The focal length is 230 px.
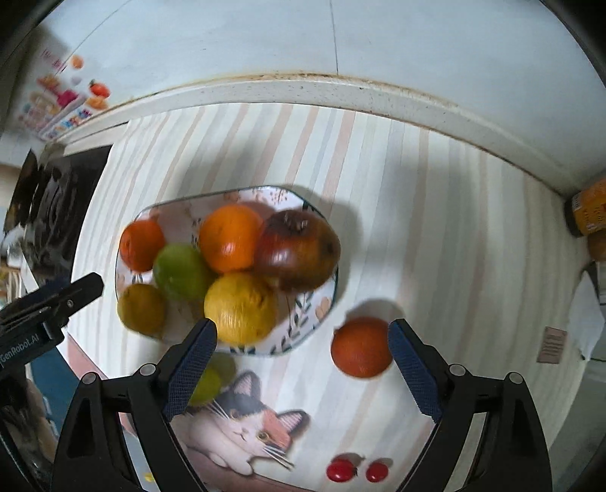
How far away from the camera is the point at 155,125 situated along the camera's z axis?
0.998 feet

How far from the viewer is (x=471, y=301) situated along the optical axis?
19.3cm

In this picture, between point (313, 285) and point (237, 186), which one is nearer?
point (313, 285)

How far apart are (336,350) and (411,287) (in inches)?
3.82

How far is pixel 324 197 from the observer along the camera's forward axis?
23.4 centimetres

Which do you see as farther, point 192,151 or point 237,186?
point 192,151

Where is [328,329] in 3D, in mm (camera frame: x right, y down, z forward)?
(25, 68, 213)

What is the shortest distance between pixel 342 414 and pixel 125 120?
0.63 meters

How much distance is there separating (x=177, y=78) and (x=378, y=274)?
38.2 cm

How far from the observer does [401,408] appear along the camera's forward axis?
18.7 cm

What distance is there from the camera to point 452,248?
0.20m

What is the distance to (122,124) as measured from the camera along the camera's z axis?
334mm

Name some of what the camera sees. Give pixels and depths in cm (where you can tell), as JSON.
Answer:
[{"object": "raised white ledge", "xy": [303, 91], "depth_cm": 23.4}, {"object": "green fruit", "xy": [212, 379], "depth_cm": 19.2}, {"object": "patterned plate", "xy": [322, 303], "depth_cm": 19.4}, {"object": "orange container", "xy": [591, 208]}, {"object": "dark red-brown fruit", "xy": [297, 250], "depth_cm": 15.2}]

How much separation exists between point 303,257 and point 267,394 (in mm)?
157

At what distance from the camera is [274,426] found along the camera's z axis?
20.3cm

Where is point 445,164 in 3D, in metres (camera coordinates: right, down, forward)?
(0.166, -0.108, 0.218)

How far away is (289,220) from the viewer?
15.9 centimetres

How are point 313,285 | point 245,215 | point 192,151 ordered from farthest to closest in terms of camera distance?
point 192,151, point 245,215, point 313,285
